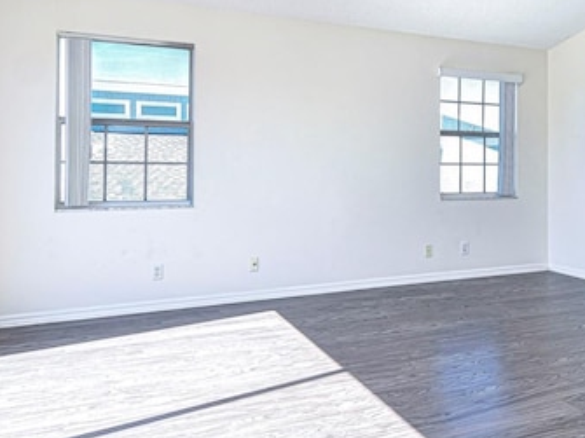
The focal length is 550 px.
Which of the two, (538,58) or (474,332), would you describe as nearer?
(474,332)

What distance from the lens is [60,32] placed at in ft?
12.3

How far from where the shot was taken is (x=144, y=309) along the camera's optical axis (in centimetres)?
413

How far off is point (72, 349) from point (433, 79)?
3573 mm

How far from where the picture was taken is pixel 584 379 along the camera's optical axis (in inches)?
109

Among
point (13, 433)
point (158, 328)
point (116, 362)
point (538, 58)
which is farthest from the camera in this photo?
point (538, 58)

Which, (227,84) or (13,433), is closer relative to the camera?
(13,433)

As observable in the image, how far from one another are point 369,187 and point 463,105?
52.1 inches

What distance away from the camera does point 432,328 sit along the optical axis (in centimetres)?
364

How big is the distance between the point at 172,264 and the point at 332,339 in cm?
140

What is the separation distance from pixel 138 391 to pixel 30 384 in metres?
0.55

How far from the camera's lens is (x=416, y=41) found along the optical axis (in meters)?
4.72

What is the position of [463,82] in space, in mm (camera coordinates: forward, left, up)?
(5041, -1649, 1311)

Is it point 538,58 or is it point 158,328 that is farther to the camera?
point 538,58

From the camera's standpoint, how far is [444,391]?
267 centimetres

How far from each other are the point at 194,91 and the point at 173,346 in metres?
1.84

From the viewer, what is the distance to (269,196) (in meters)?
4.40

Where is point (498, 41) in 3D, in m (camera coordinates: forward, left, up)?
(4.91, -1.96, 1.69)

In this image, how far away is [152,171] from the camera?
13.7 feet

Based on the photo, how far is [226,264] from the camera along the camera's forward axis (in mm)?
4329

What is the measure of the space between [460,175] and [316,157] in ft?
5.08

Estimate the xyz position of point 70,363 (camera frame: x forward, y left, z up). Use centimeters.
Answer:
(315, 118, -76)

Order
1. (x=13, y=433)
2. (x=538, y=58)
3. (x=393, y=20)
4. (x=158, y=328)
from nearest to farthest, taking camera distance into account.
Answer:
(x=13, y=433) < (x=158, y=328) < (x=393, y=20) < (x=538, y=58)
